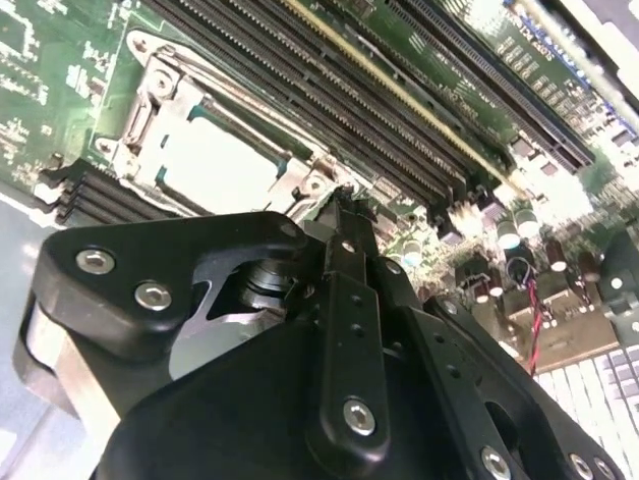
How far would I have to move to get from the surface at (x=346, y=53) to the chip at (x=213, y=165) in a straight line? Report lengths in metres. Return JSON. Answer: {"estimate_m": 0.069}
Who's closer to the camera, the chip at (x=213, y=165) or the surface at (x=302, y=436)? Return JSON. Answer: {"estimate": "surface at (x=302, y=436)"}
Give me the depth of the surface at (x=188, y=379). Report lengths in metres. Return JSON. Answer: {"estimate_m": 0.064}
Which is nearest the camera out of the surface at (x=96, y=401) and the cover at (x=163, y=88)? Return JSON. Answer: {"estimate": "surface at (x=96, y=401)"}
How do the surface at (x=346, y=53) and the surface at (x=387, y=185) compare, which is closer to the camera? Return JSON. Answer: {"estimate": "surface at (x=346, y=53)"}
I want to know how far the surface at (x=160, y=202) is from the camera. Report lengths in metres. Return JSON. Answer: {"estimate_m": 0.193}
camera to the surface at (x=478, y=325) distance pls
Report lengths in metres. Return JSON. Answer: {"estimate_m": 0.113}
